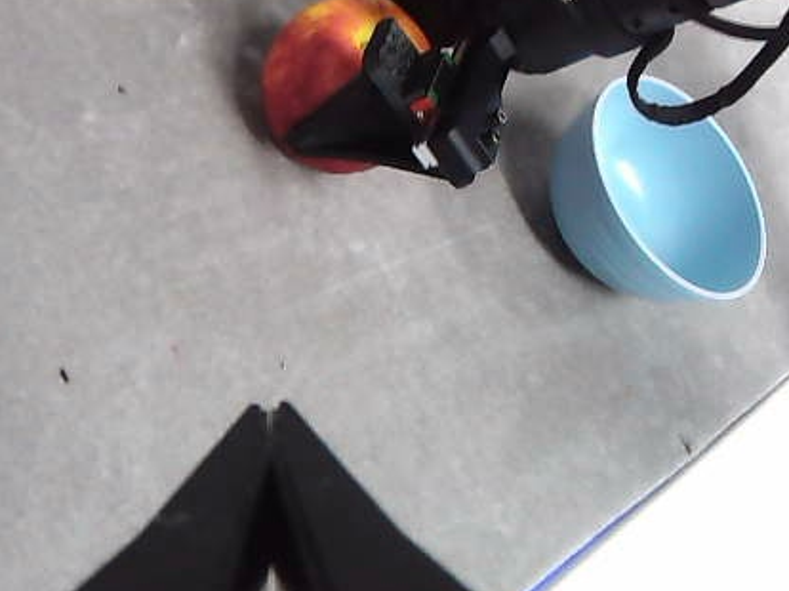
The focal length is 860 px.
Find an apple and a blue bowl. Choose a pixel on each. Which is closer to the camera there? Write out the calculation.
Apple: pixel (324, 63), depth ≈ 35.5 cm
Blue bowl: pixel (658, 189), depth ≈ 49.5 cm
Comparison: 35.5 < 49.5
Closer to the camera: apple
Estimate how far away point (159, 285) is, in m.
0.337
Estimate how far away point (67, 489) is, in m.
0.291
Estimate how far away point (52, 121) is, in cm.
34.2
